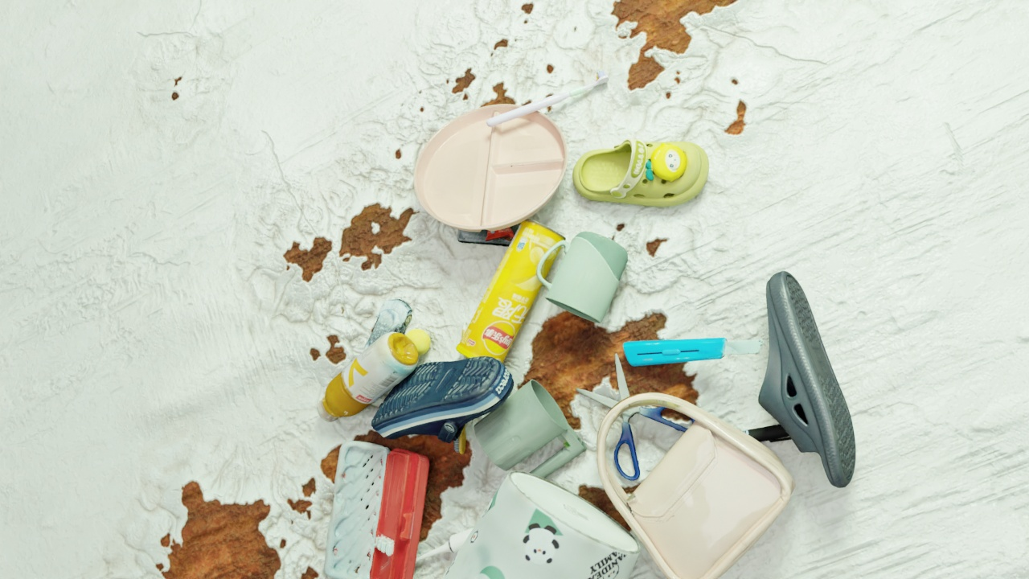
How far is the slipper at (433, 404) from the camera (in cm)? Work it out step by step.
Opposite edges: (391, 439), (493, 358)
Real size parallel to the image plane: about 18.1 cm
Size in the image = sqrt((493 - 391)^2 + (439 - 358)^2) = 130 px
Focal length: about 740 px
Distance = focal length * real size / size in the image = 740 * 18.1 / 130 = 103.0 cm
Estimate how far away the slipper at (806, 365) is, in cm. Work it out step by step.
Opposite edges: (768, 280), (846, 487)
Real size parallel to the image plane: about 27.2 cm
Size in the image = sqrt((846 - 768)^2 + (487 - 280)^2) = 221 px
Distance = focal length * real size / size in the image = 740 * 27.2 / 221 = 91.1 cm
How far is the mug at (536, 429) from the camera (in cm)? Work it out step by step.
Opposite edges: (511, 393), (561, 467)
Real size parallel to the image plane: about 12.2 cm
Size in the image = sqrt((561 - 511)^2 + (467 - 393)^2) = 89 px
Distance = focal length * real size / size in the image = 740 * 12.2 / 89 = 101.4 cm
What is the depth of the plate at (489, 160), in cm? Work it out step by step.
Opposite edges: (414, 167), (565, 167)
Real size parallel to the image plane: about 21.8 cm
Size in the image = 565 - 414 = 151 px
Distance = focal length * real size / size in the image = 740 * 21.8 / 151 = 106.8 cm
